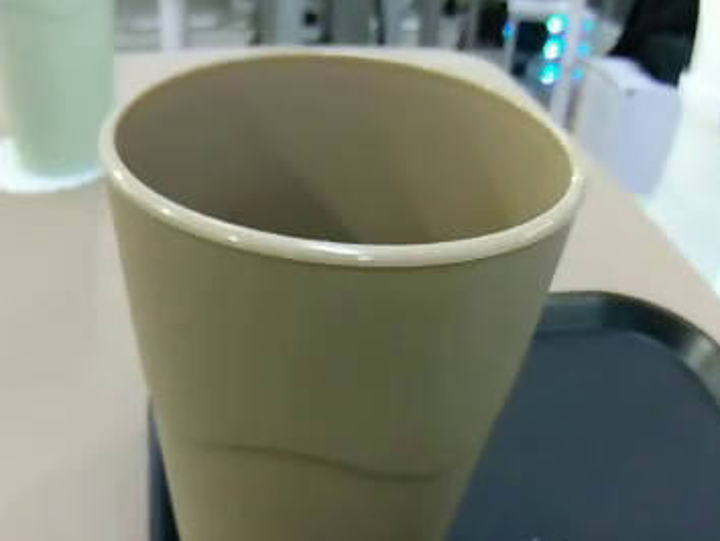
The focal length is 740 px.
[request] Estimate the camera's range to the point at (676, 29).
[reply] ~213.4 centimeters
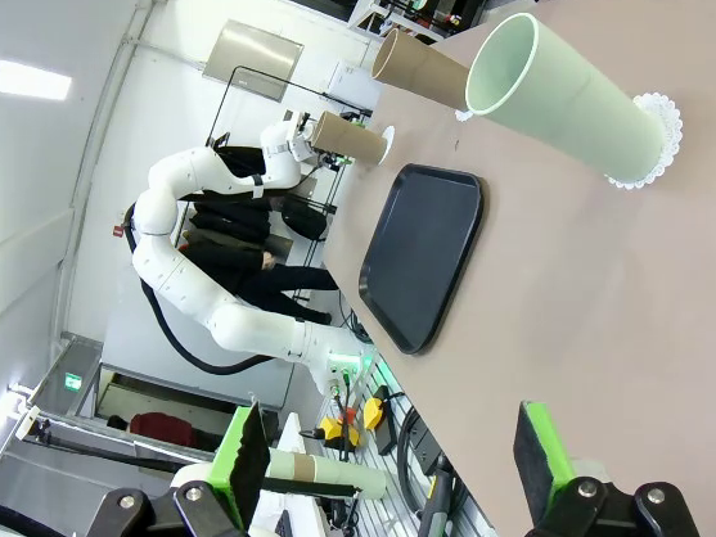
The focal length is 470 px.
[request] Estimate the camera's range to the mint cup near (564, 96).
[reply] ~28.4 centimeters
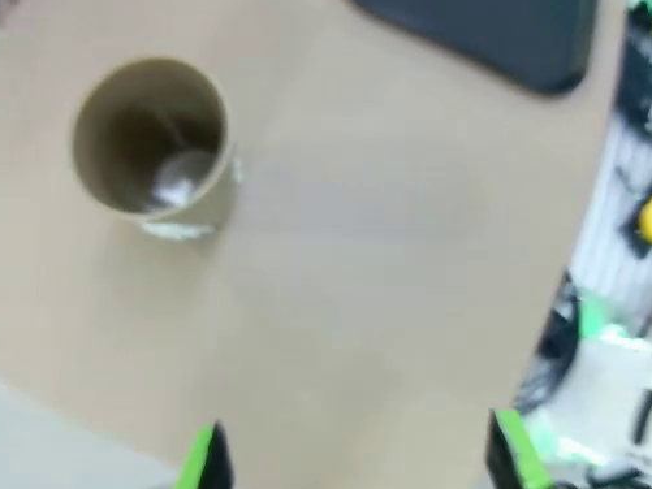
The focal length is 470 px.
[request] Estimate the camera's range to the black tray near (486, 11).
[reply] ~40.8 centimeters
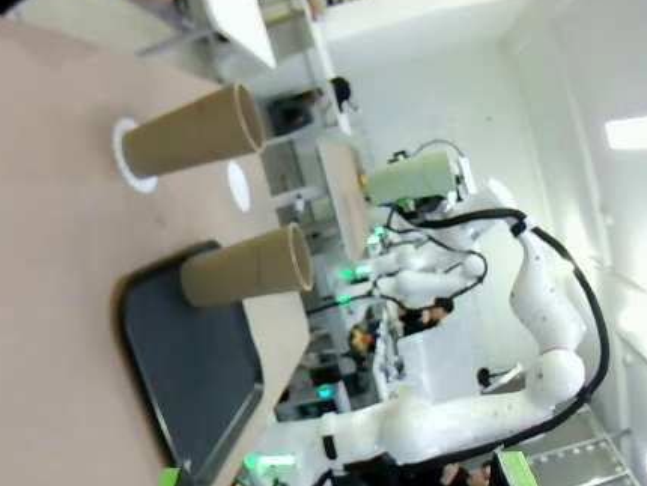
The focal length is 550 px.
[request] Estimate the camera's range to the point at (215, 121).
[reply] ~59.5 centimeters
